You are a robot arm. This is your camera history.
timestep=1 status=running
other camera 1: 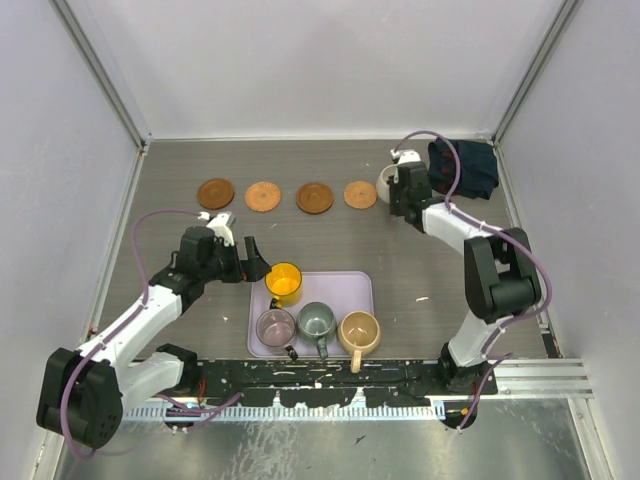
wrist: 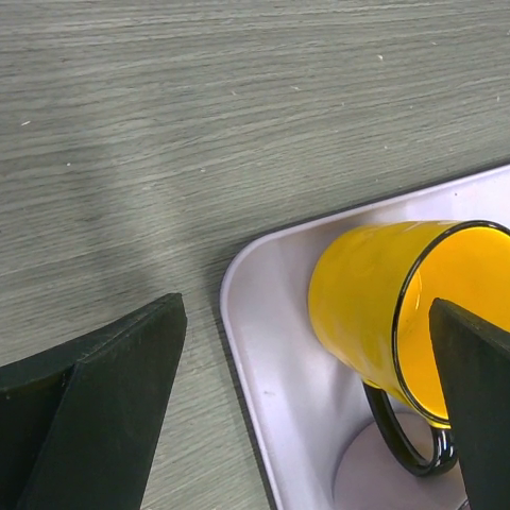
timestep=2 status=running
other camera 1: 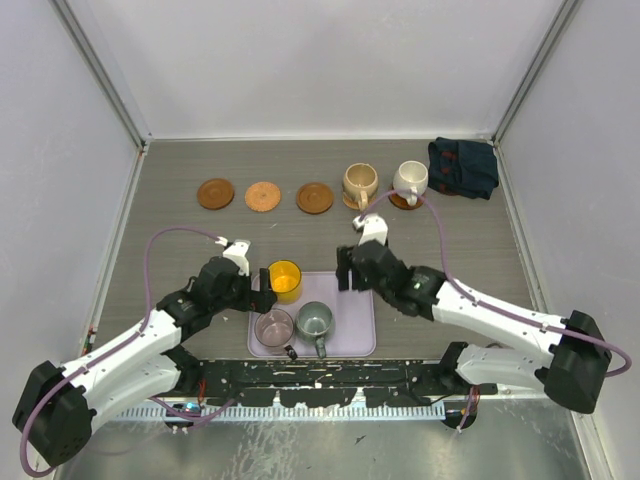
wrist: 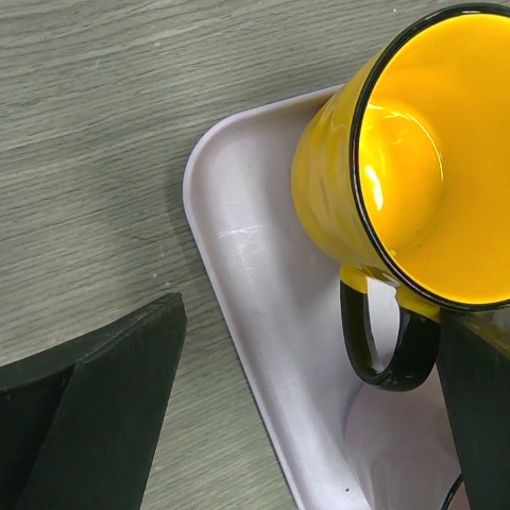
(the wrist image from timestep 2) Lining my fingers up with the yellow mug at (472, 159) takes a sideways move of 7.1 centimetres to the right.
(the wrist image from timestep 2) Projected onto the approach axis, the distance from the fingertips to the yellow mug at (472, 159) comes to 6.4 centimetres.
